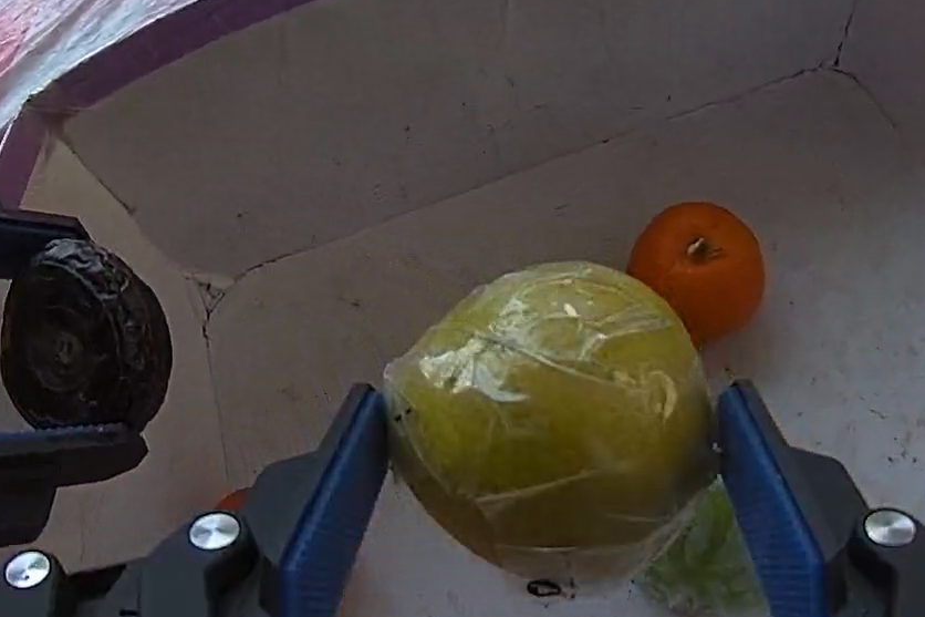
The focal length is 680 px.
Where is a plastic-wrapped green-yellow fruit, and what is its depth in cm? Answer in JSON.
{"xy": [553, 431], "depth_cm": 9.8}
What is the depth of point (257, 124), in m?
0.195
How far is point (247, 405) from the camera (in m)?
0.218
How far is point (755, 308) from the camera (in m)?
0.202
